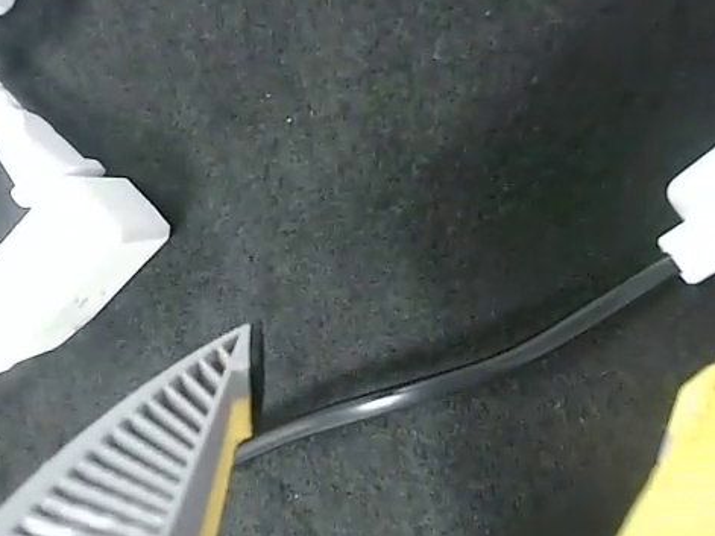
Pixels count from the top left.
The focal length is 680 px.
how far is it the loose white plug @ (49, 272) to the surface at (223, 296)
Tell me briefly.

Roughly 0.044m.

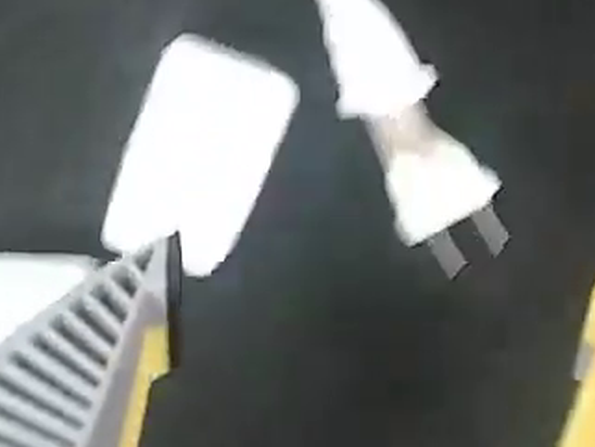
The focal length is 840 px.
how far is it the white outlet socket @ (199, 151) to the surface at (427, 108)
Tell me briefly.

Roughly 0.060m.

